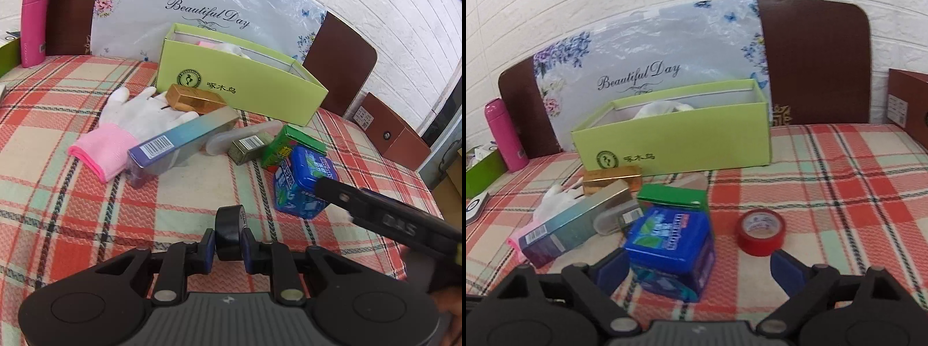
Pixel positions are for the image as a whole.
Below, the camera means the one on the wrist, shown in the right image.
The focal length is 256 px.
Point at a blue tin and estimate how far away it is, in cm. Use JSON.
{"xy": [672, 238], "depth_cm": 17.7}
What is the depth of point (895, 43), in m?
0.333
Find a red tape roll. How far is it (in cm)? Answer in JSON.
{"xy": [760, 230], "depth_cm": 22.5}
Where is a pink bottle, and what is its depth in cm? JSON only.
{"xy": [505, 135], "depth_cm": 49.2}
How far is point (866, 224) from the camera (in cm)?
22.2
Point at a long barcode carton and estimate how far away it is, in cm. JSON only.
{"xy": [574, 228], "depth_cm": 25.7}
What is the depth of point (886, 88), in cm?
38.7
